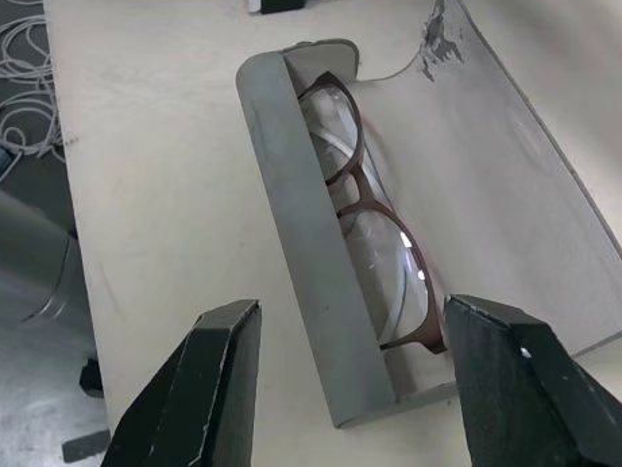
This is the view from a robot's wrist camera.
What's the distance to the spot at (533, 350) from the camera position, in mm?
about 73 millimeters
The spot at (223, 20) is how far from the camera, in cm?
about 25.8 centimeters
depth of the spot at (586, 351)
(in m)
about 0.180 meters
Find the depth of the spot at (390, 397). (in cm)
about 16.4 centimeters
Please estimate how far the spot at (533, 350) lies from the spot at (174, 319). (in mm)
about 142 millimeters
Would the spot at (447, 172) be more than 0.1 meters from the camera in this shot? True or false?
true
